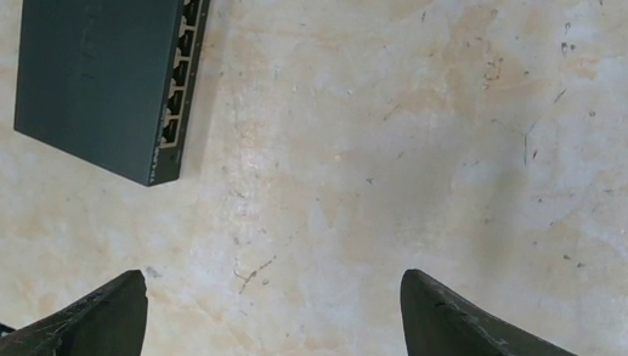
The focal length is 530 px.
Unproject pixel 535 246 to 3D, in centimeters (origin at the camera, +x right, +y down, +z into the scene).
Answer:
(9.0, 2.8, 21.7)

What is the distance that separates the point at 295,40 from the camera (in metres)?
0.24

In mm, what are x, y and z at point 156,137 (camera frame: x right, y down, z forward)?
(-77, -19, 253)

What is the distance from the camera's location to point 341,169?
0.24 meters

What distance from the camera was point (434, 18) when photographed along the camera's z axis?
0.22 meters

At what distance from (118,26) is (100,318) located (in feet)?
0.61

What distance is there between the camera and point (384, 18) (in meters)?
0.23

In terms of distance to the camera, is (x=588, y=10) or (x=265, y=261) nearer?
(x=588, y=10)

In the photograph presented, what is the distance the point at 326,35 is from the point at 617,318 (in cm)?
16.7

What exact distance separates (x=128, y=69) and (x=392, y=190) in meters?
0.14

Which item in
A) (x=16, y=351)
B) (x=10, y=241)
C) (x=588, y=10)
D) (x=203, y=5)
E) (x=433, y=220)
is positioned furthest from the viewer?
(x=10, y=241)

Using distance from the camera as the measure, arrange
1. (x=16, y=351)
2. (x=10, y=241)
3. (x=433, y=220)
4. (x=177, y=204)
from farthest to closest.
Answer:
1. (x=10, y=241)
2. (x=177, y=204)
3. (x=433, y=220)
4. (x=16, y=351)

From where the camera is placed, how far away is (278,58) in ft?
0.82

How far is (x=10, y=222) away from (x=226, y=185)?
6.98 inches

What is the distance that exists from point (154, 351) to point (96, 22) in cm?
18.9

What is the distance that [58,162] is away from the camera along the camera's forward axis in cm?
31.5

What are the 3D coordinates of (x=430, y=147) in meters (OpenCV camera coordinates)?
(0.049, -0.013, 0.227)

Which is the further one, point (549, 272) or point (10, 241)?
point (10, 241)

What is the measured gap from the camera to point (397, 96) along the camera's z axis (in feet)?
0.75

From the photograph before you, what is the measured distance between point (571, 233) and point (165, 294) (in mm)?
212

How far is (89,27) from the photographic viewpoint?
258 millimetres

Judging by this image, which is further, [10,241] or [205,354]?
[10,241]

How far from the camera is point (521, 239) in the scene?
21.9 centimetres
